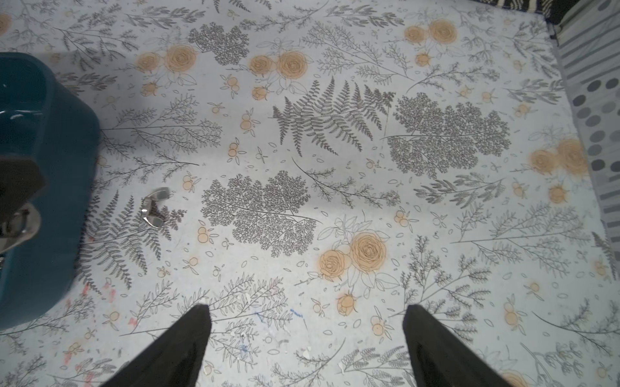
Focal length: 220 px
Homework: given the wrist camera view, must the robot's hand move up or down to point directly at the flower-printed table cover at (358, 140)?
a. up
b. down
-> a
How far across, left or right, is the flower-printed table cover from the jaws?
a. left by 0.060 meters
b. right by 0.060 meters
-> b
how much further does the gripper need to advance to be level with the flower-printed table cover
a. 0.084 meters
b. 0.054 meters
c. 0.129 meters
d. 0.200 meters
-> d
